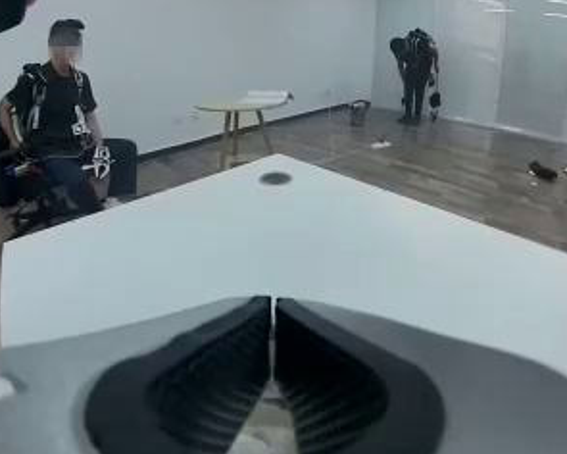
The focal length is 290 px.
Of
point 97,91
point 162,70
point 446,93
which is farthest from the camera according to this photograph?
point 446,93

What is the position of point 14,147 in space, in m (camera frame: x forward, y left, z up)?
(1.189, 1.469, 0.361)

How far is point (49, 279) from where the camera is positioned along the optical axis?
296mm

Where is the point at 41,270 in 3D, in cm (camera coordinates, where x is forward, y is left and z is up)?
(30.7, 30.1, -6.8)

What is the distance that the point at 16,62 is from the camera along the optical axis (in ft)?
4.711

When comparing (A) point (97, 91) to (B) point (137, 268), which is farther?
(A) point (97, 91)

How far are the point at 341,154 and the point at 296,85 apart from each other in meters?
1.463

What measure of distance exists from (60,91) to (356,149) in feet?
8.304

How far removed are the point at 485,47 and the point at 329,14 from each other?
226.6 centimetres

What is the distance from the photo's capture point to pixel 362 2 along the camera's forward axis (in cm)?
366.9

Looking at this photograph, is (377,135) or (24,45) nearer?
(24,45)

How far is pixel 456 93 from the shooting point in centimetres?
364.5

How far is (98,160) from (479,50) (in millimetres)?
4641

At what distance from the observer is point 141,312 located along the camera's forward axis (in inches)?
10.94

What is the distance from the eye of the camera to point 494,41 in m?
2.931

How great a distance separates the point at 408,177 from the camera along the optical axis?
221.8 cm

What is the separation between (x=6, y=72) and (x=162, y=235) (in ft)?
7.845

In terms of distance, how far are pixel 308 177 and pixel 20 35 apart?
2479 mm

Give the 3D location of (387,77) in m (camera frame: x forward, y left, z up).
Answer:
(4.264, -1.768, 2.414)

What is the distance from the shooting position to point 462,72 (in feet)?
11.275

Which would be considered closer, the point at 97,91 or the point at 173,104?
the point at 97,91

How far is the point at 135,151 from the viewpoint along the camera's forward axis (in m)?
1.733

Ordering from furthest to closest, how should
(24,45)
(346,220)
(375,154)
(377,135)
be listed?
(377,135)
(375,154)
(24,45)
(346,220)
